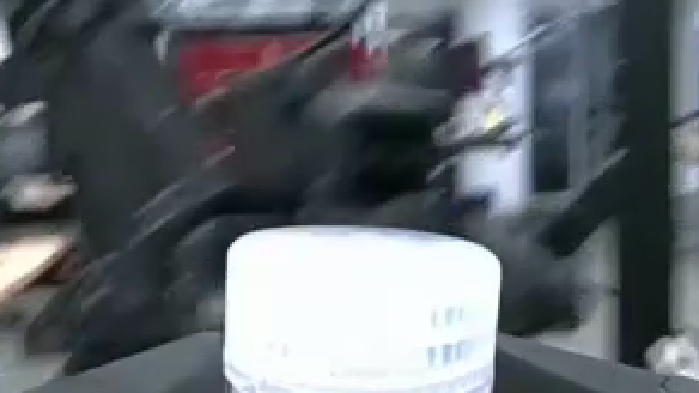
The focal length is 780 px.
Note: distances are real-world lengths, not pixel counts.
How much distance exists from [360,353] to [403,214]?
0.856ft

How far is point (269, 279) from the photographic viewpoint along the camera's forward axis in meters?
0.087

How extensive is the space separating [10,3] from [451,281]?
0.467 meters

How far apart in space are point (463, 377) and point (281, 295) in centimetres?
2.2

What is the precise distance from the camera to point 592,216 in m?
0.550

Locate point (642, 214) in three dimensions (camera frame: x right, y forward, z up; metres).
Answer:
(0.199, 0.551, -0.013)

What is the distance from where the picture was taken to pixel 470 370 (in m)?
0.087

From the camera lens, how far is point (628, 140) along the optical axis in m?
0.548

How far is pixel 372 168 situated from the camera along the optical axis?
0.335m

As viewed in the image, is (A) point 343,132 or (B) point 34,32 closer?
(A) point 343,132

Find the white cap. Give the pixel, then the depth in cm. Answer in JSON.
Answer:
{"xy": [362, 319], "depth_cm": 8.2}

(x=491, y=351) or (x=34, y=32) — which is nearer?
(x=491, y=351)

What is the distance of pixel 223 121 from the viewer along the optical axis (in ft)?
1.302

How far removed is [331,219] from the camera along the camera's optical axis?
338 mm

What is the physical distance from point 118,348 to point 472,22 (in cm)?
369.5

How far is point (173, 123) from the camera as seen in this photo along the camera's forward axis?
17.67 inches

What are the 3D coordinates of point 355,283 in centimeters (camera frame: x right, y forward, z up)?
(0.0, 8.3, -0.9)
